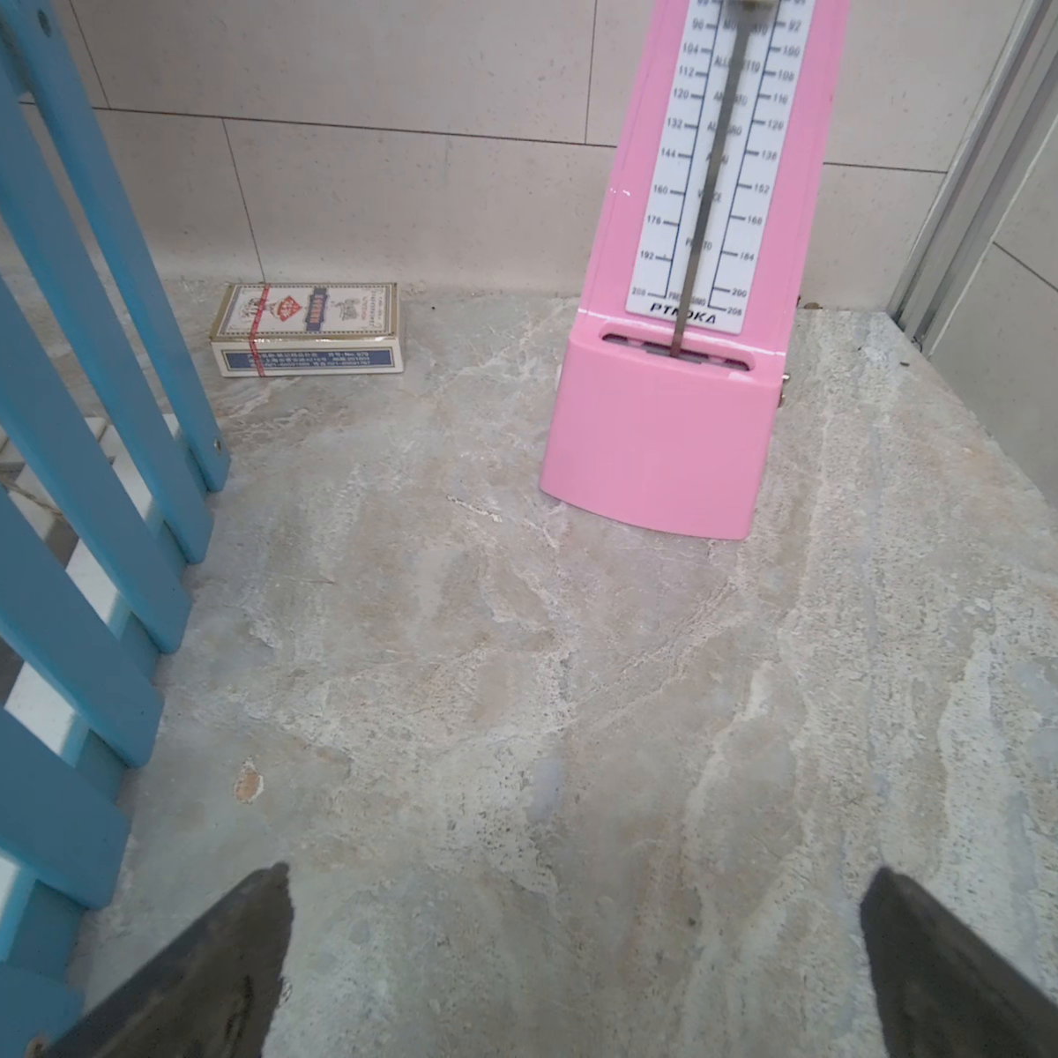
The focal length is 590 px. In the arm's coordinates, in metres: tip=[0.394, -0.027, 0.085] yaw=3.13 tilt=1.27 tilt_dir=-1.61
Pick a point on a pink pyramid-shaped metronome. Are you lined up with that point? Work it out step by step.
Pink pyramid-shaped metronome: at (659, 438)
Spot straight below the gripper: (561, 998)
Gap right in the picture ≈ 0.031 m
Gap up in the picture ≈ 0.156 m
Picture right, in the arm's axes = (cos(yaw), sin(yaw)) = (cos(3.13), sin(3.13)) = (-1.000, 0.012)
Picture up, in the arm's axes = (-sin(yaw), cos(yaw)) = (-0.012, -1.000)
Move = gap right * picture right + gap up * picture up = 0.031 * (-1.000, 0.012) + 0.156 * (-0.012, -1.000) = (-0.033, -0.156) m
New position = tip + move = (0.394, -0.027) + (-0.033, -0.156) = (0.361, -0.183) m
Length of the move = sqrt((-0.033)^2 + (-0.156)^2) = 0.159 m
Lined up (within 0.02 m)? 0.159 >= 0.02, so no
